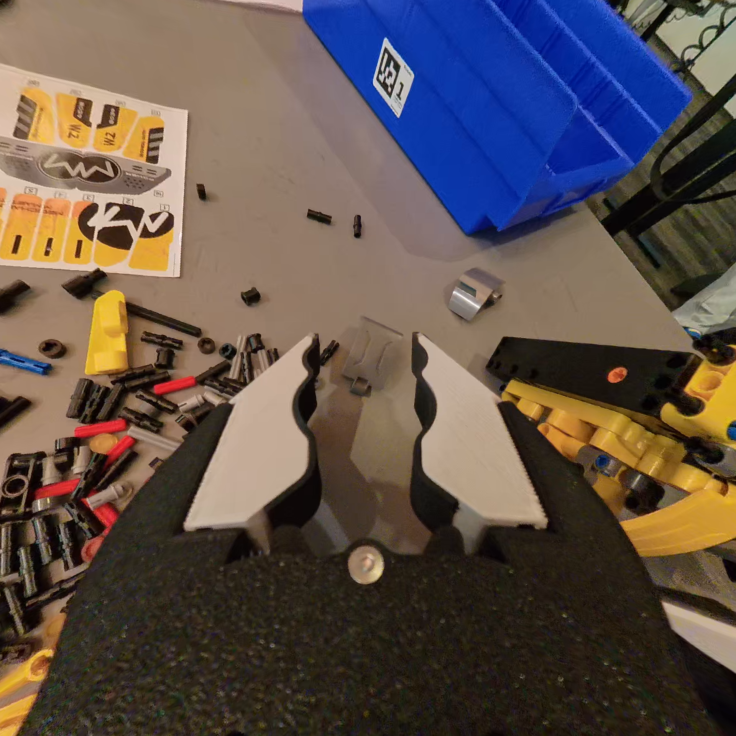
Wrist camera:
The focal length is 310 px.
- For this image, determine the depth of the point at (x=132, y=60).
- 7.9 inches
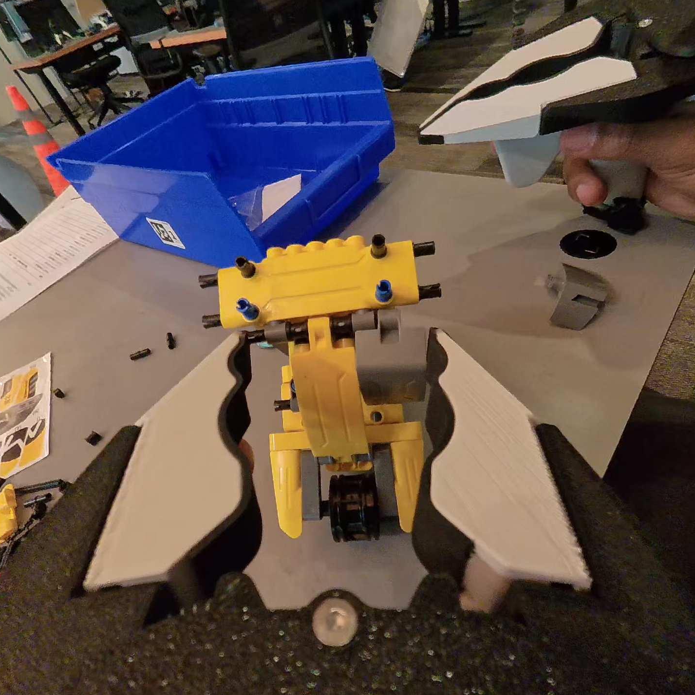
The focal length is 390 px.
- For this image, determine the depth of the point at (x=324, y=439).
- 5.9 inches
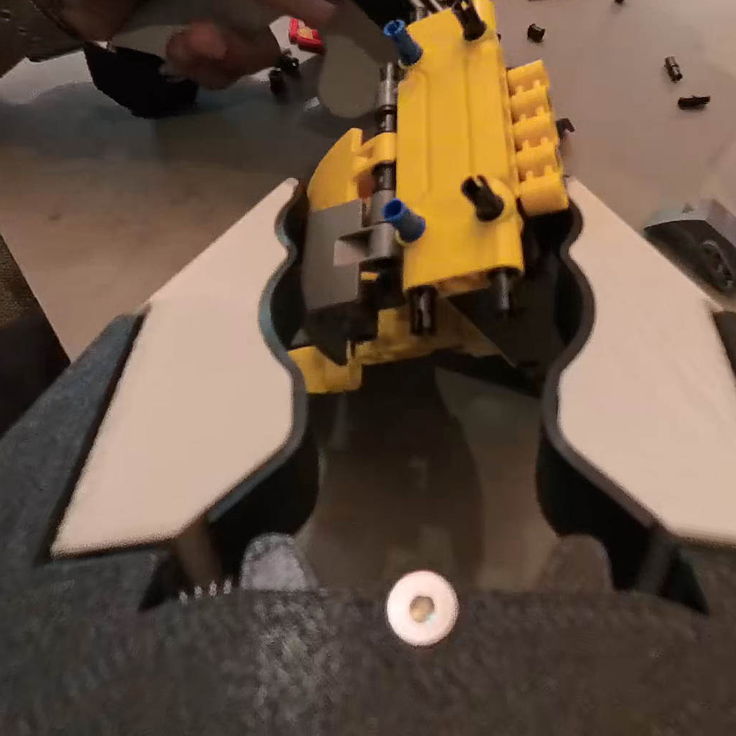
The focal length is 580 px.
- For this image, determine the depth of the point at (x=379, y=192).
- 4.7 inches
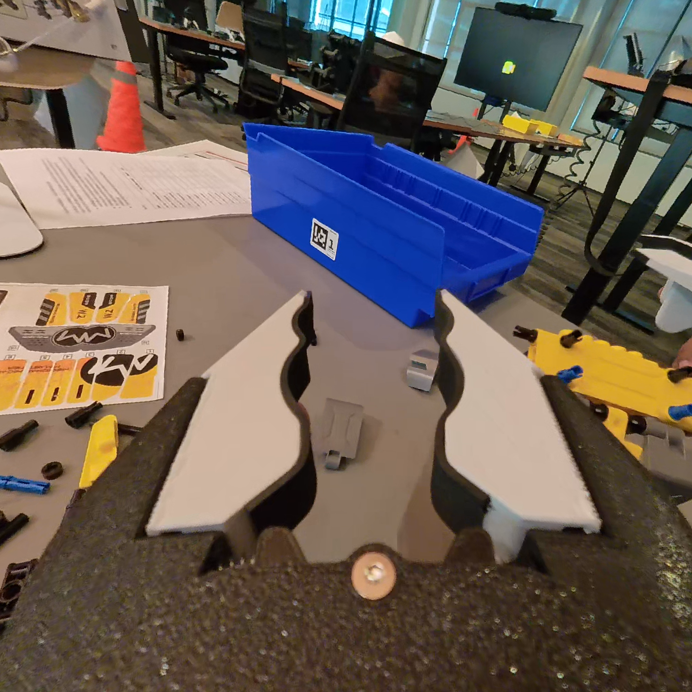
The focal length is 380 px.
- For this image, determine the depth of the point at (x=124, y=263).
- 13.6 inches
